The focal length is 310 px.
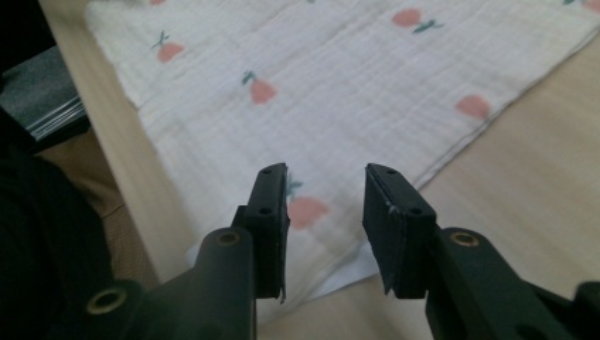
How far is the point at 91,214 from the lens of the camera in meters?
0.236

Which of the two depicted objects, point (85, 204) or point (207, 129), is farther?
point (85, 204)

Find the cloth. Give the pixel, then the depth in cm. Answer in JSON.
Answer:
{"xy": [340, 85], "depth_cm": 16.8}

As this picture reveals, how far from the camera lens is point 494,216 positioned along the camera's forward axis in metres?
0.124

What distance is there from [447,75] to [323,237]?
107mm

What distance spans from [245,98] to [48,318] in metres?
0.174

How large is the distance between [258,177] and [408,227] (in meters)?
0.045

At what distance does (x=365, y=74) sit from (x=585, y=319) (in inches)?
5.52

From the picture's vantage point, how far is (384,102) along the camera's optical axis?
159 millimetres

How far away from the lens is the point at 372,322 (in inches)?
4.51

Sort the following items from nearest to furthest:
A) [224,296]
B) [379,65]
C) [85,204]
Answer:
[224,296], [379,65], [85,204]

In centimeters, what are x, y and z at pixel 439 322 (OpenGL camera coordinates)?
(3.0, -3.3, -6.6)

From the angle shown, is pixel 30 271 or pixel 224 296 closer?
pixel 224 296

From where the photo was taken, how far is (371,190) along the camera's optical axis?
0.093m

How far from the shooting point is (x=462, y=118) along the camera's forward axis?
0.147m

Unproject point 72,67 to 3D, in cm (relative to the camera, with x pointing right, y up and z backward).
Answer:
(-16.2, 7.4, -21.9)

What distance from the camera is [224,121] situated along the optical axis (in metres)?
0.171

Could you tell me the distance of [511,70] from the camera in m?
0.155
